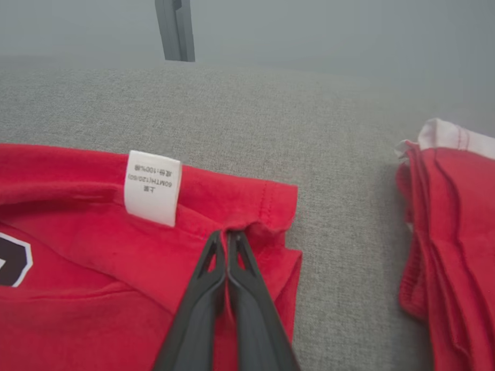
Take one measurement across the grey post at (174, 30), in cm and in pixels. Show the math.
Actual size ~ 7.3 cm
Edges: (159, 32), (192, 29)
Size in the image = sqrt((192 - 159)**2 + (32 - 29)**2) = 33 px
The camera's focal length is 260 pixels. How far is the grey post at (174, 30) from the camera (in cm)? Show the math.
Depth = focal length * actual size / size in the image = 260 * 7.3 / 33 = 57.5 cm
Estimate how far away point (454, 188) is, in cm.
11.9
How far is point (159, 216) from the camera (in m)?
0.123
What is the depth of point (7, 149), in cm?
14.3
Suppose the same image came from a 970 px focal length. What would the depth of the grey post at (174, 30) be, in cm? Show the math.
Depth = focal length * actual size / size in the image = 970 * 7.3 / 33 = 214.6 cm
